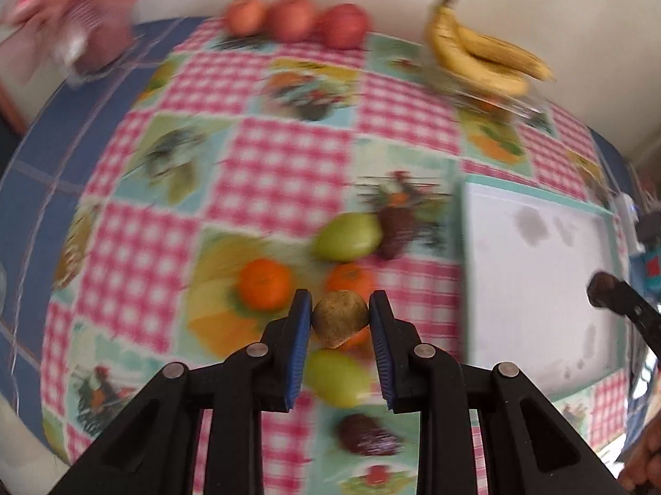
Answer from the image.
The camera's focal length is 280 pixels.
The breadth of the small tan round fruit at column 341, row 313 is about 1in.
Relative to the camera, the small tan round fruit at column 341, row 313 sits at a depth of 4in.
